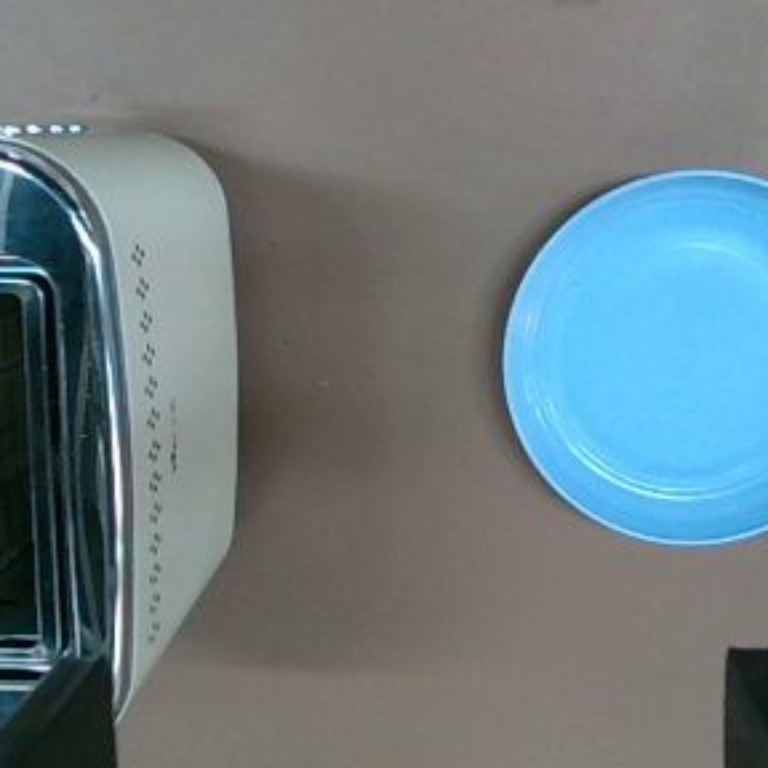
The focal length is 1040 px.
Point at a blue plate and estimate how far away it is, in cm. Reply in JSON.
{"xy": [700, 353], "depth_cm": 54.6}
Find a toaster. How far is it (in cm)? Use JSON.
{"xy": [36, 273], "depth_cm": 36.6}
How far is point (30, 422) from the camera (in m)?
0.376
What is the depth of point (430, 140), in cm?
53.6
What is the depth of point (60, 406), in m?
0.375
